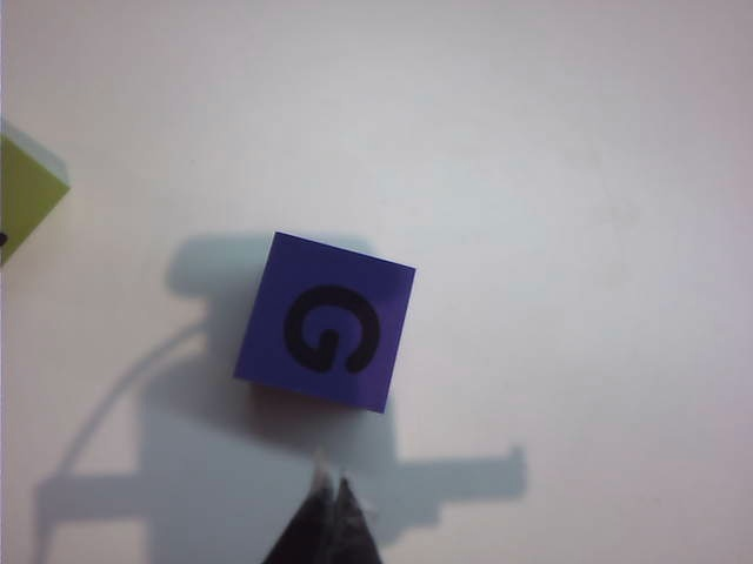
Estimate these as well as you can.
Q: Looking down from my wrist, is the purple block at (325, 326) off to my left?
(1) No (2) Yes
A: (2)
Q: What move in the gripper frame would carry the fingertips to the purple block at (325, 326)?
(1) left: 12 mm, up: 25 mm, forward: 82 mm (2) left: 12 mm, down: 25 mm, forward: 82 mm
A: (2)
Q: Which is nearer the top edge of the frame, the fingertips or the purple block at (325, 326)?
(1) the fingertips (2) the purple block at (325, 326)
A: (2)
